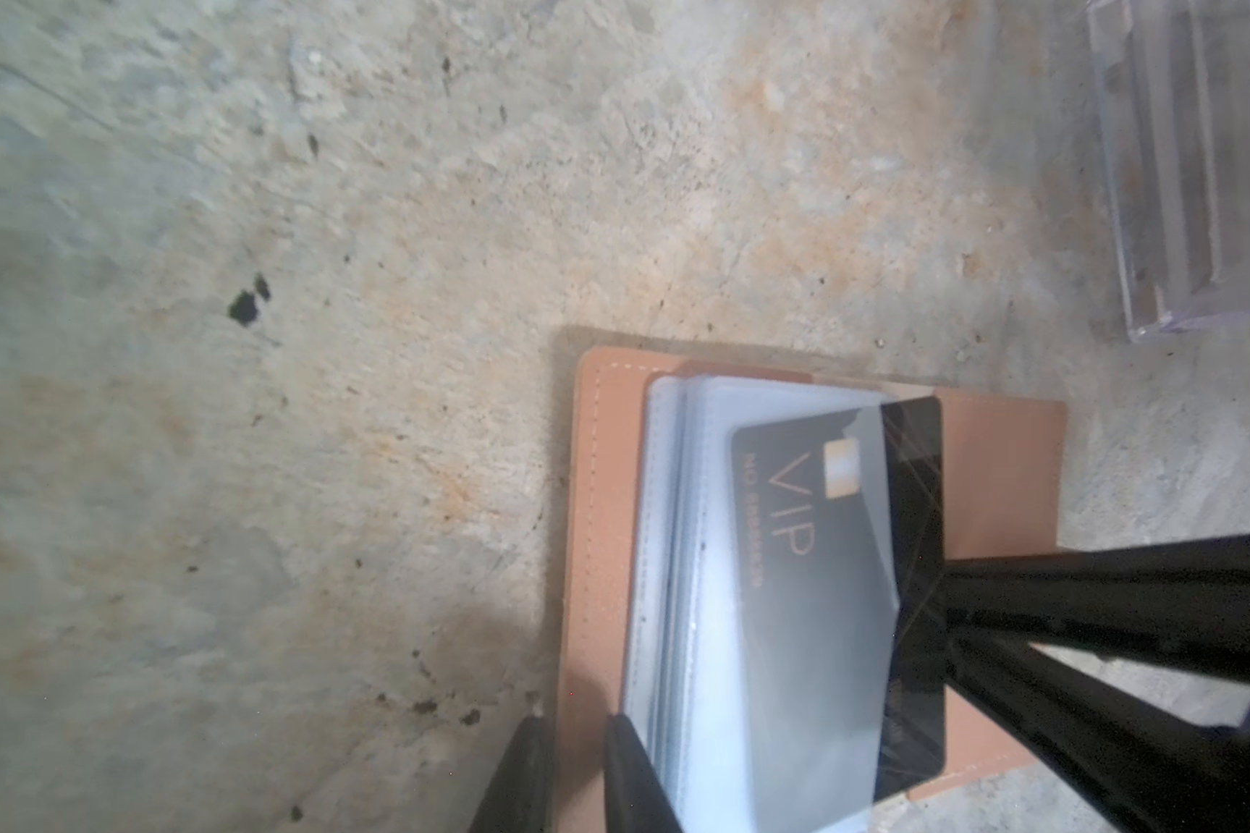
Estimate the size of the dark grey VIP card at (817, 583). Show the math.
Real size ≈ 9.4 cm
Edge pixels: (806, 419), (833, 822)
Apparent size = sqrt((833 - 806)^2 + (822 - 419)^2) = 404 px
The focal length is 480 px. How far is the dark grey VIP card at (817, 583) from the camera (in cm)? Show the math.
Depth = focal length * real size / apparent size = 480 * 9.4 / 404 = 11.2 cm
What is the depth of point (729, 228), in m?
0.104
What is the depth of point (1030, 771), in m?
0.163
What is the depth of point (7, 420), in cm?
6.5
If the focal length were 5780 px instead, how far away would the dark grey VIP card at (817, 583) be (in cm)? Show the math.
Depth = focal length * real size / apparent size = 5780 * 9.4 / 404 = 134.5 cm
